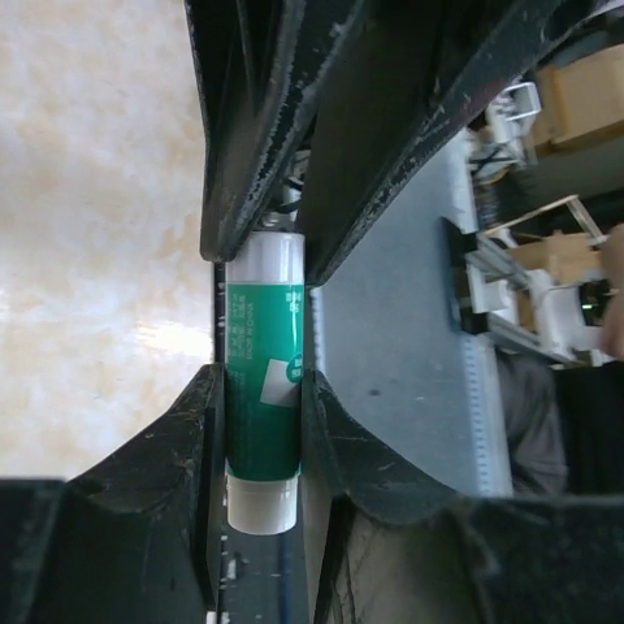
The overall length of the green-and-white cylindrical glue stick works out to 7.3 cm.
Measured across, the green-and-white cylindrical glue stick comes to 1.7 cm.
